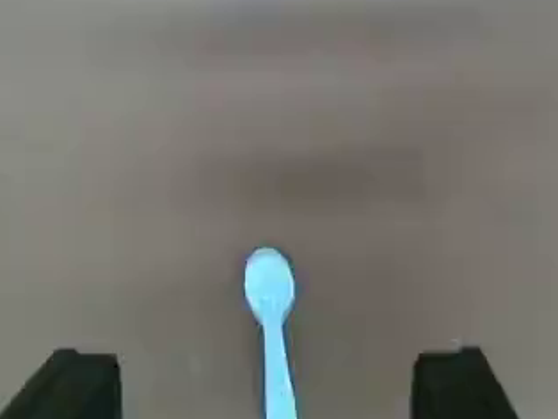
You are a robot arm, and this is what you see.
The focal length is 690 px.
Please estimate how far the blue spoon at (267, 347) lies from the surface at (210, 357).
around 4.1 cm
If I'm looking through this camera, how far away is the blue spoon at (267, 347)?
around 48.9 cm
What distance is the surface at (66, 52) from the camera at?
around 41.5 cm
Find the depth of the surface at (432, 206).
around 44.4 cm
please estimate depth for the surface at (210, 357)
around 49.5 cm
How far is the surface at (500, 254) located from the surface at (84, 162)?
around 27.8 cm
